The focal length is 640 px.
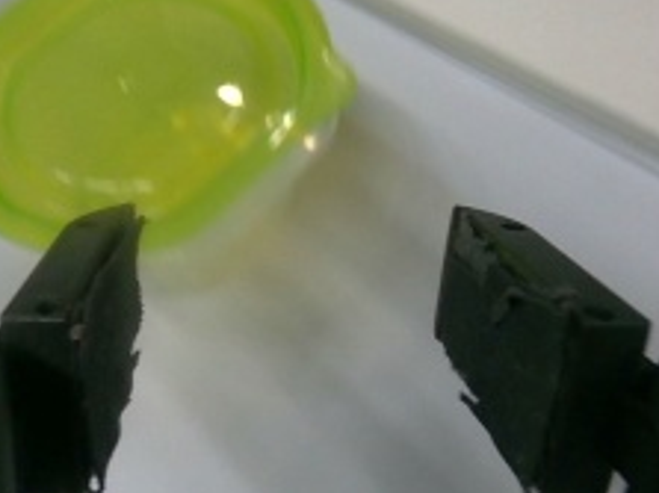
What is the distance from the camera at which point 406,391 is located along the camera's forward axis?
0.183 metres

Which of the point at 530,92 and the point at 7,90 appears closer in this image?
the point at 7,90

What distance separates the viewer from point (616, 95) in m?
0.208

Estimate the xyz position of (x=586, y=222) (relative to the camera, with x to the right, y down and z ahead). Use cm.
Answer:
(7.5, -0.7, 20.4)

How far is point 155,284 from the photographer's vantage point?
0.664 feet

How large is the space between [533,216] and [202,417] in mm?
115

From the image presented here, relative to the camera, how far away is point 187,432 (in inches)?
7.10

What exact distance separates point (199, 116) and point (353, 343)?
79mm

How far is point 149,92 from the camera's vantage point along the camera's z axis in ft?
0.531

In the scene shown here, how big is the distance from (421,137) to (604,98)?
0.179ft

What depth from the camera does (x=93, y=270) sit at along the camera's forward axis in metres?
0.079

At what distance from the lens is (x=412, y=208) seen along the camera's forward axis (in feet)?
0.688

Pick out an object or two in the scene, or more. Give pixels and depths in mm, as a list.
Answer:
- yellow-green lid (134, 81): 164 mm

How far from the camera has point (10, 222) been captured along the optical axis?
0.475 feet

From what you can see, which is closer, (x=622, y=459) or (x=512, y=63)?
(x=622, y=459)

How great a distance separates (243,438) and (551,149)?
0.131m

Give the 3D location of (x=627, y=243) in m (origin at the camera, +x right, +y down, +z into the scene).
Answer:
(0.084, -0.001, 0.200)

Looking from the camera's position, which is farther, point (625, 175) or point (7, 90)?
point (625, 175)
